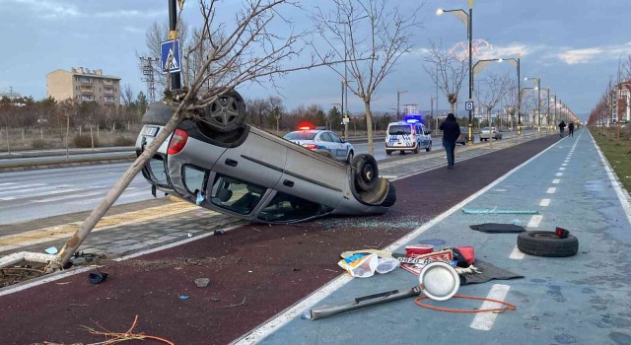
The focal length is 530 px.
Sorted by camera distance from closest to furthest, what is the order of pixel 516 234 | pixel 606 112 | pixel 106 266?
pixel 106 266
pixel 516 234
pixel 606 112

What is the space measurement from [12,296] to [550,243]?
5678mm

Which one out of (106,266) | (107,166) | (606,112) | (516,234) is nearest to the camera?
(106,266)

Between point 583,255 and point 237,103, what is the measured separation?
15.3ft

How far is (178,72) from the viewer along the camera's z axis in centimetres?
927

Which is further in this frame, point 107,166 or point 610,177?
point 107,166

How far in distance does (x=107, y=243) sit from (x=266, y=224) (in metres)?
2.38

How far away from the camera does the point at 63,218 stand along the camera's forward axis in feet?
30.4

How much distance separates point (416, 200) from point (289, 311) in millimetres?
7088

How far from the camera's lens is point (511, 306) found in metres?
4.49

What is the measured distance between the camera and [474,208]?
32.1 ft

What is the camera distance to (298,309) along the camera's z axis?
178 inches

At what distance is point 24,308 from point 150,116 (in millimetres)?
3010

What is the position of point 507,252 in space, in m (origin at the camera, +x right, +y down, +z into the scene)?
(2.31, 0.97, 6.36)

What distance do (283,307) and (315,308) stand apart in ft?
0.93

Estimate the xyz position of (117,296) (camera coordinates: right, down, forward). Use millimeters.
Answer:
(-1845, 1155, 4922)

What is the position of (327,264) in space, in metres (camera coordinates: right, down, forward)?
(0.14, 1.05, 5.99)

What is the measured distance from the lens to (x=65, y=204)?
1166 centimetres

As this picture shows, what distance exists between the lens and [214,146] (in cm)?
686

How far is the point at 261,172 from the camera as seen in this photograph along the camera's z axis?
744 cm

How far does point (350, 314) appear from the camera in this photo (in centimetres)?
436

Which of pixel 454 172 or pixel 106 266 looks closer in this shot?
pixel 106 266
